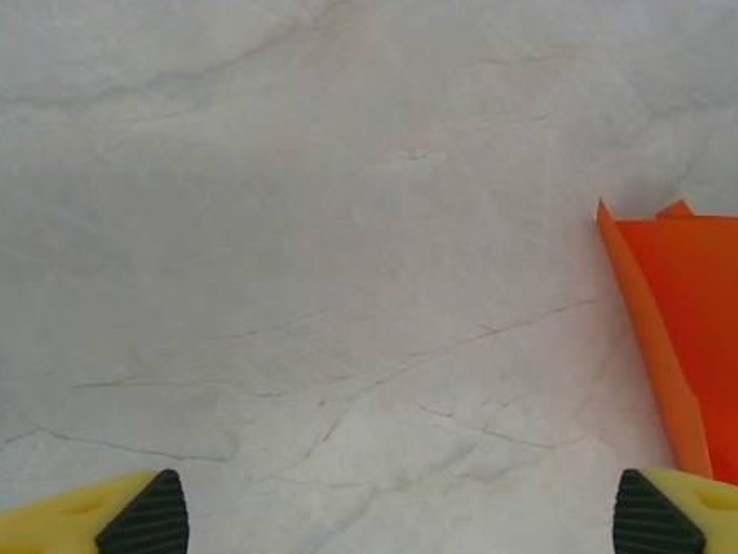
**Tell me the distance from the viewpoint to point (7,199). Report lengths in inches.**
Around 9.0 in.

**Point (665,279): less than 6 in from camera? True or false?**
False

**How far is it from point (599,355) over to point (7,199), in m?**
Roughly 0.236 m in a straight line.

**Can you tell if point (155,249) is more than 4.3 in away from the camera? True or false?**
True

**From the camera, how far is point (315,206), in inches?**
It's 10.2 in away.

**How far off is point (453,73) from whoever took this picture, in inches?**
Approximately 11.6 in.

